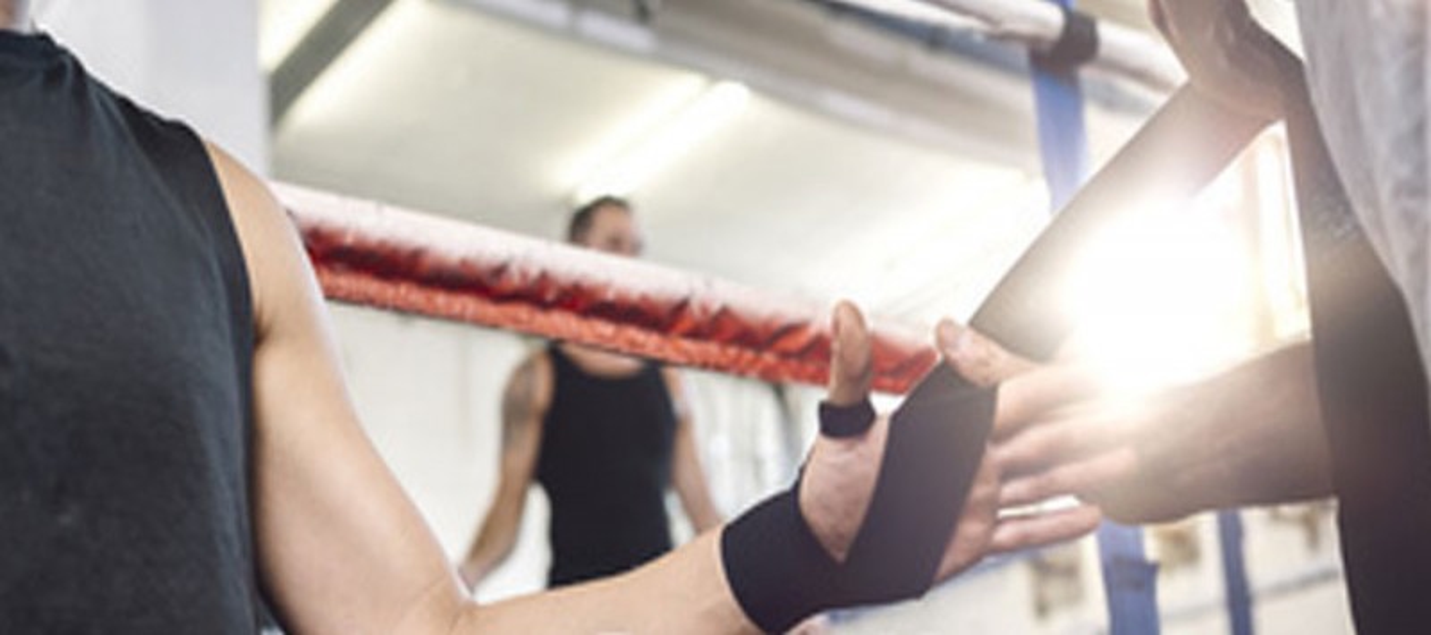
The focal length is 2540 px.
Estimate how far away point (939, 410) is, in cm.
257.7
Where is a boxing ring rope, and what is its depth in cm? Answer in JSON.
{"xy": [580, 292], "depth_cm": 356.4}
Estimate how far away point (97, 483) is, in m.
2.587
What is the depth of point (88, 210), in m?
2.706
